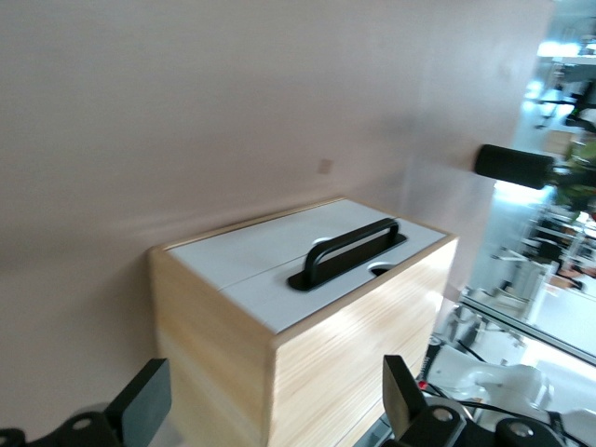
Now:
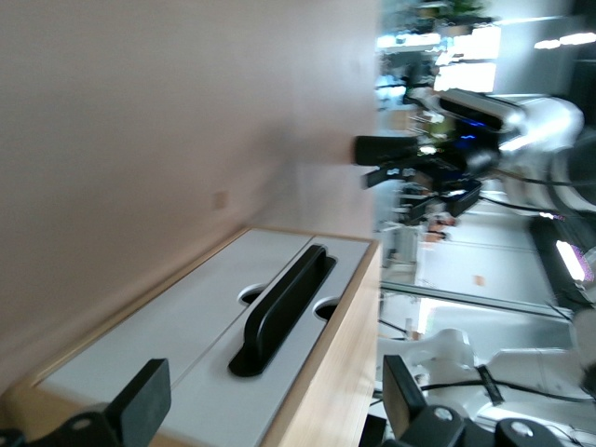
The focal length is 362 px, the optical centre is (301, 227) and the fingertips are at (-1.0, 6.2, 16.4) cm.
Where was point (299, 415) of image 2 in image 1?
[324, 325]
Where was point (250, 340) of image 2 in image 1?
[308, 267]
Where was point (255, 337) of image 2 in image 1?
[311, 265]
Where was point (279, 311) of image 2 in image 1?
[339, 258]
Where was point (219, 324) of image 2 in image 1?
[291, 254]
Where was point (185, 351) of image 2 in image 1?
[261, 262]
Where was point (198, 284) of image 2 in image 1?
[287, 225]
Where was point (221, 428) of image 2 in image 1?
[267, 310]
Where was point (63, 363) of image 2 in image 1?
[184, 244]
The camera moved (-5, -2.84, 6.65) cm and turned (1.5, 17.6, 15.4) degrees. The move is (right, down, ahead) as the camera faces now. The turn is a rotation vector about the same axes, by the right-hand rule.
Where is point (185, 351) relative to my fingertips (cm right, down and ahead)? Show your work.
Match in image 1: (261, 262)
Lens distortion: small
With the camera's turn undone = (261, 262) rotated by (-1.5, -17.6, -15.4) degrees = (155, 301)
Parallax in y = 301 - 351 = -50 px
Pixels from centre = 301 - 227 = 74 px
Depth = (focal length × move down - pixels from centre × move ahead) / parallax = (362 × (-2.84) - 74 × 6.65) / (-50) = (-1028.08 - 492.1) / (-50) = -1520.18 / (-50) = 30.4 cm
Right of the camera = (x - centre x) × depth / focal length = (185 - 301) × 30.4 / 362 = -9.7 cm
Down from the camera = (y - centre y) × depth / focal length = (351 - 227) × 30.4 / 362 = 10.4 cm
Offset = (right, down, depth) - fingertips = (-9.7, 10.4, 30.4) - (-1.0, 6.2, 16.4) = (-8.7, 4.2, 14.0) cm
Would the fingertips close on that exact spot? no
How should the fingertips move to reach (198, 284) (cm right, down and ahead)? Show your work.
Match in image 1: (287, 225)
Lens distortion: small
With the camera's turn undone = (287, 225) rotated by (-1.5, -17.6, -15.4) degrees = (173, 254)
Parallax in y = 254 - 284 = -30 px
Pixels from centre = 254 - 227 = 27 px
Depth = (focal length × move down - pixels from centre × move ahead) / parallax = (362 × (-2.84) - 27 × 6.65) / (-30) = (-1028.08 - 179.55) / (-30) = -1207.63 / (-30) = 40.3 cm
Right of the camera = (x - centre x) × depth / focal length = (198 - 301) × 40.3 / 362 = -11.5 cm
Down from the camera = (y - centre y) × depth / focal length = (284 - 227) × 40.3 / 362 = 6.3 cm
Offset = (right, down, depth) - fingertips = (-11.5, 6.3, 40.3) - (-1.0, 6.2, 16.4) = (-10.5, 0.1, 23.9) cm
Would the fingertips close on that exact spot? no
